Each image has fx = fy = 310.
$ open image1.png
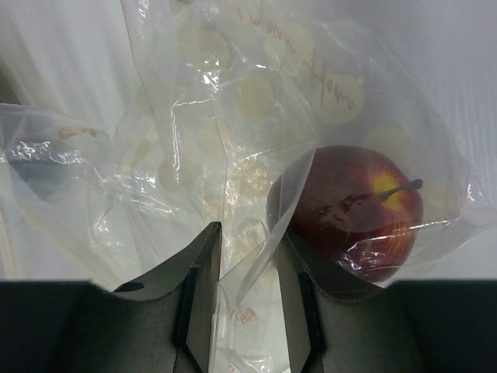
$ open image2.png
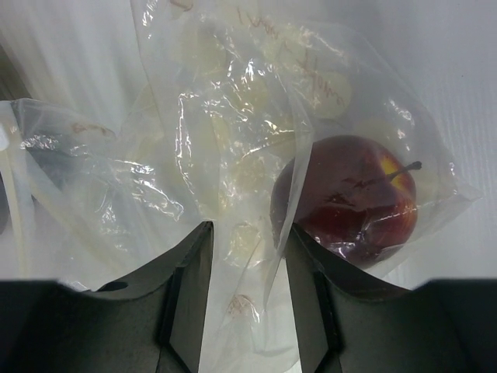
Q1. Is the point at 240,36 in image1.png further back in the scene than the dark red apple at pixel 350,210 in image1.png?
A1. Yes.

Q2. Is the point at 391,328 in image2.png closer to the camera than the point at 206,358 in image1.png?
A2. Yes.

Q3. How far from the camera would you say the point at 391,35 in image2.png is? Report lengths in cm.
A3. Approx. 18.5 centimeters.

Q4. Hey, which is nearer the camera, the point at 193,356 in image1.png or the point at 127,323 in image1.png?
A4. The point at 127,323 in image1.png.

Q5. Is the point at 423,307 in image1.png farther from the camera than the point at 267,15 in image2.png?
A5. No.

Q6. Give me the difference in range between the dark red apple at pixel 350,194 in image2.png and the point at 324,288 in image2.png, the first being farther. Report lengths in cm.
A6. Approx. 8.6 centimeters.

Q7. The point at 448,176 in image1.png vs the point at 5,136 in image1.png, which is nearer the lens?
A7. The point at 448,176 in image1.png.

